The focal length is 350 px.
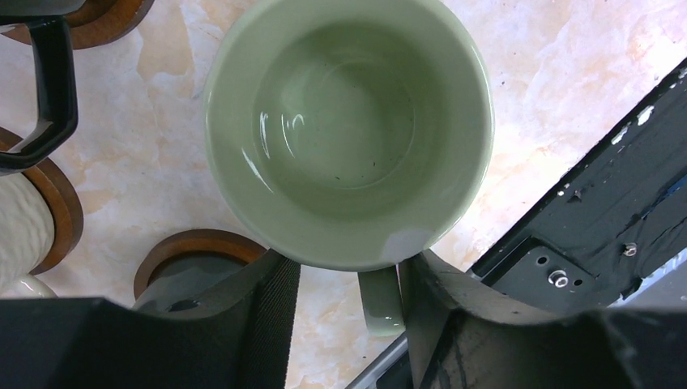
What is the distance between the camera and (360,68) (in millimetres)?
140

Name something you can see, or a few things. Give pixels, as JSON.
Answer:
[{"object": "pale green mug", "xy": [348, 121]}]

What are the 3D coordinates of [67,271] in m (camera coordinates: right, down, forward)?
(-0.201, 0.055, 0.247)

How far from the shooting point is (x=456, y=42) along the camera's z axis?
0.103m

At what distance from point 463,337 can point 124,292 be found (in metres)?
0.275

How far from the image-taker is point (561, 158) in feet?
0.728

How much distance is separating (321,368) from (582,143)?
0.887 ft

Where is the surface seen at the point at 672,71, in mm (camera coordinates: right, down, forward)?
(185, -70, 198)

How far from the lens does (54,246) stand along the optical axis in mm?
222

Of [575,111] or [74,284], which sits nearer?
[575,111]

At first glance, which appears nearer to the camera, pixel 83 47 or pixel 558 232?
pixel 83 47

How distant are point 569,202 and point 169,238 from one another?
27.3 cm

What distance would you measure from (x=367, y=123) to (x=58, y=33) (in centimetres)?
12.3

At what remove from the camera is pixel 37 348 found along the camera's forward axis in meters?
0.031

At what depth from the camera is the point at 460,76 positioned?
0.354 feet

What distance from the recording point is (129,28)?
0.170 metres

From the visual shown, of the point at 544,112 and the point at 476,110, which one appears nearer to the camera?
the point at 476,110

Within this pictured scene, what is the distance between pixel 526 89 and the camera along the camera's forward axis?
0.656 feet
